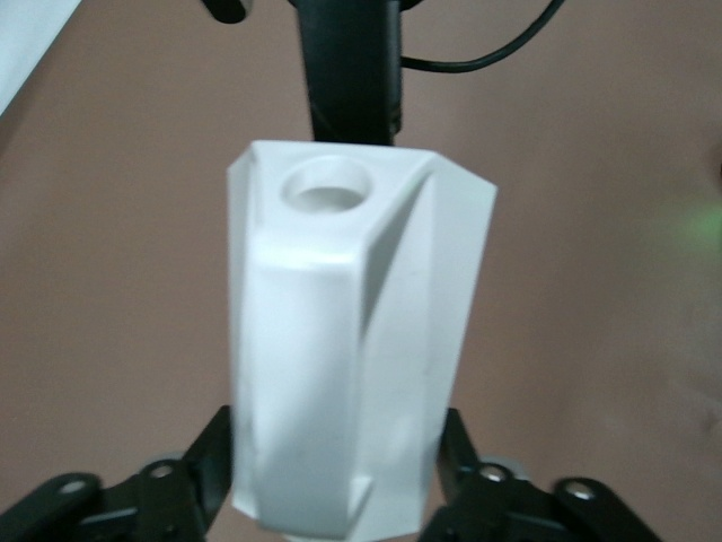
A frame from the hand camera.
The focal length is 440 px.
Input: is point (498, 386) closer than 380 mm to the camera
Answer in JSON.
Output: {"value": false}
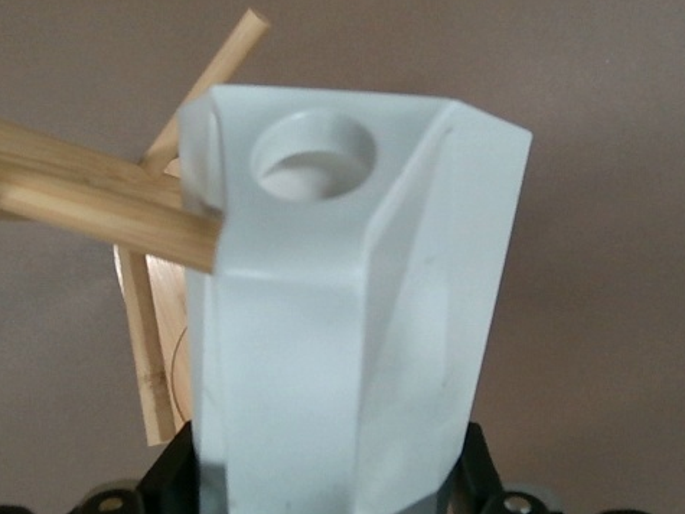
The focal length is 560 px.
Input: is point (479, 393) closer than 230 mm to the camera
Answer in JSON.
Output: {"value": false}
